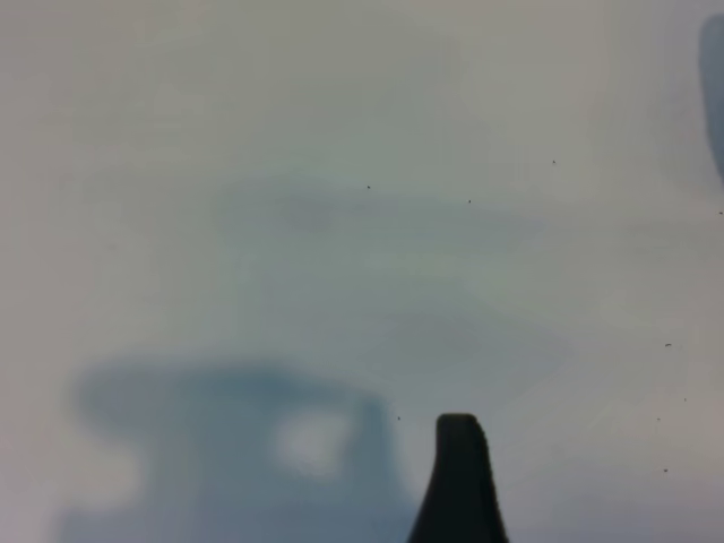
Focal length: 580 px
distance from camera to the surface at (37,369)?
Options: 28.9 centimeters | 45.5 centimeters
28.9 centimeters
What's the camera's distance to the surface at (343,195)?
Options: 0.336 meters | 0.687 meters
0.336 meters
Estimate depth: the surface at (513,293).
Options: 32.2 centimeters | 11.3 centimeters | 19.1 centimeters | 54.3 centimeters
32.2 centimeters
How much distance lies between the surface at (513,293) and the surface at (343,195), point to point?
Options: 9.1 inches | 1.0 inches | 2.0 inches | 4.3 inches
4.3 inches
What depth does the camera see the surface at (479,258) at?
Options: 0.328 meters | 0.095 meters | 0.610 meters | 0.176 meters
0.328 meters
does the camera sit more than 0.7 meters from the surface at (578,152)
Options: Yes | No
No
